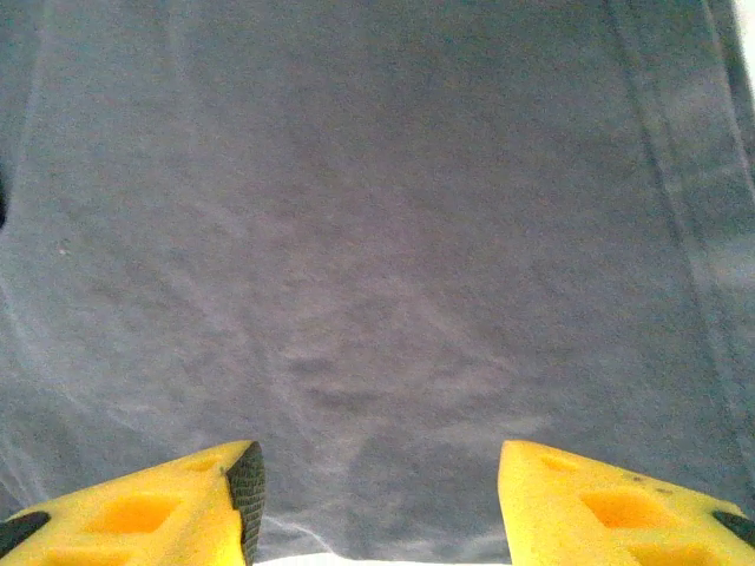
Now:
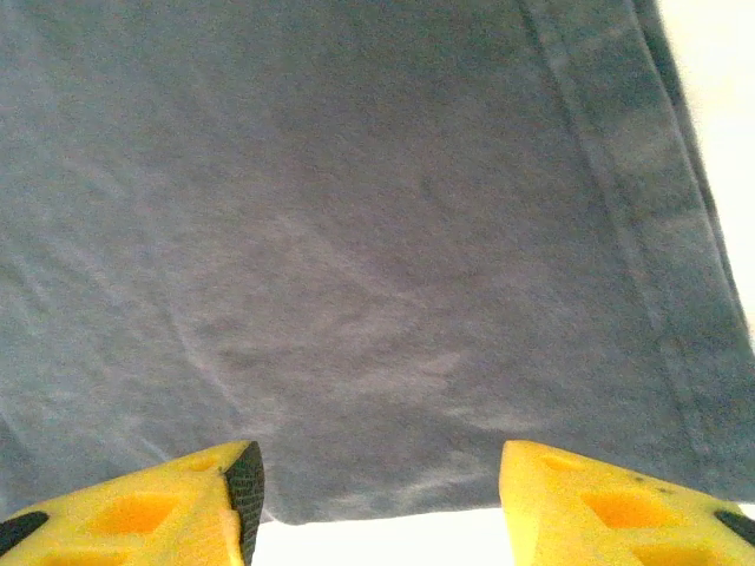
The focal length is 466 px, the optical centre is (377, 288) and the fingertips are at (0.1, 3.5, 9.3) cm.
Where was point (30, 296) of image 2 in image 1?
[126, 315]
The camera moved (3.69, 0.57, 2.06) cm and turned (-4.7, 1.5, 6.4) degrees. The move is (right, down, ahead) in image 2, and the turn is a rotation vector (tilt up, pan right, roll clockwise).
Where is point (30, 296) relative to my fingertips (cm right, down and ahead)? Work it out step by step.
Match in image 1: (126, 315)
Lens distortion: small
Corrected for the turn = (126, 315) rotated by (4.7, -1.5, -6.4) degrees = (114, 306)
Parallax in x = 114 - 30 = 84 px
Pixels from centre = 114 - 377 = -263 px
Depth = (focal length · move right - pixels from centre · move ahead) / parallax = (466 · 3.69 - (-263) · 2.06) / 84 = (1719.54 - (-541.78)) / 84 = 2261.32 / 84 = 26.9 cm
Right of the camera ≈ -20.4 cm
Down from the camera ≈ 0.5 cm
Offset = (right, down, depth) - fingertips = (-20.4, 0.5, 26.9) - (0.1, 3.5, 9.3) = (-20.5, -3.0, 17.6) cm
Between the fingers? no
